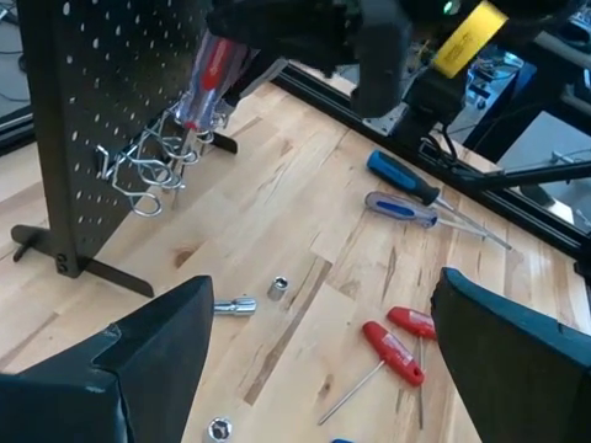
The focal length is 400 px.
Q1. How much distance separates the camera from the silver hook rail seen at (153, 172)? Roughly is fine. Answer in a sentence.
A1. It's roughly 398mm from the lens.

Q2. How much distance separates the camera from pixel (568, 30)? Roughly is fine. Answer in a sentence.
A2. It's roughly 1035mm from the lens.

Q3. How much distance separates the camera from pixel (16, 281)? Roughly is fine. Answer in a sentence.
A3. It's roughly 329mm from the lens.

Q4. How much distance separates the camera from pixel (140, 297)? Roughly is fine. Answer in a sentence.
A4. It's roughly 361mm from the lens.

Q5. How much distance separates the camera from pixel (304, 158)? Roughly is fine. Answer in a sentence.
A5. It's roughly 606mm from the lens.

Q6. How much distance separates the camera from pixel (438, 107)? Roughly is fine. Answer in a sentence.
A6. It's roughly 644mm from the lens.

